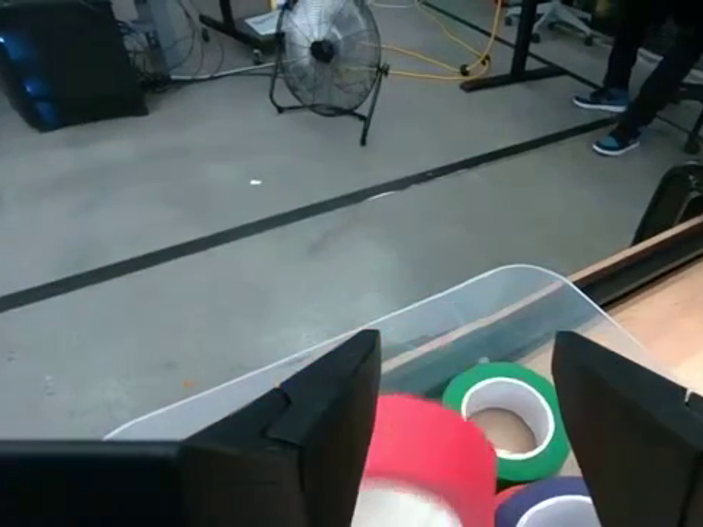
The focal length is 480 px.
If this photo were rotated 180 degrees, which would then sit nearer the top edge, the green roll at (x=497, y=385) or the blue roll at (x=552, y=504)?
the blue roll

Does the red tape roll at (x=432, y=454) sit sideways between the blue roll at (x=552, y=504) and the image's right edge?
no

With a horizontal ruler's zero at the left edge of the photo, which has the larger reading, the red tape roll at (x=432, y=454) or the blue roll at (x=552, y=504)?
the blue roll

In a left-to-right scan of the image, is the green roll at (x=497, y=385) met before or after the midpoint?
after

